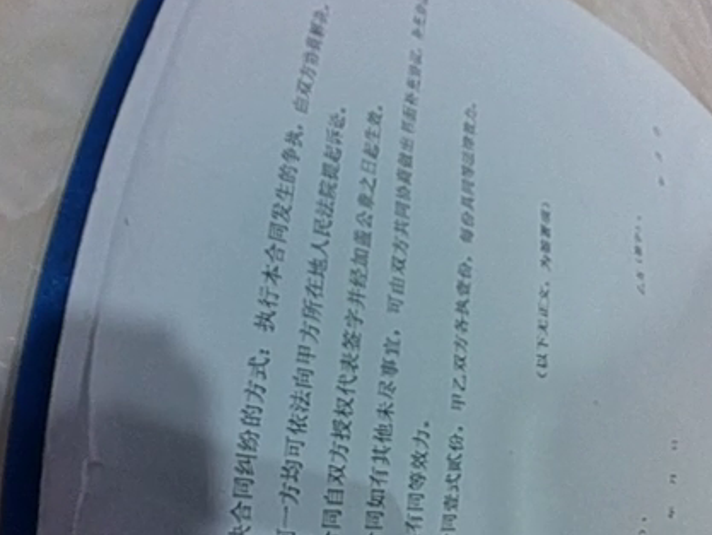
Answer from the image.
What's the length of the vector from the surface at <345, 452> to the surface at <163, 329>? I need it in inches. 1.6
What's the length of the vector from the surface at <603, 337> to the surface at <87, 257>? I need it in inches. 5.2
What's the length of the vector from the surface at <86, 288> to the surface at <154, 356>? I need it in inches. 0.6
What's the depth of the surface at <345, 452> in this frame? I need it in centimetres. 10.4
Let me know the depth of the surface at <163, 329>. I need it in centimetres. 9.6
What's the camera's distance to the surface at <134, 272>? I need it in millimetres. 96
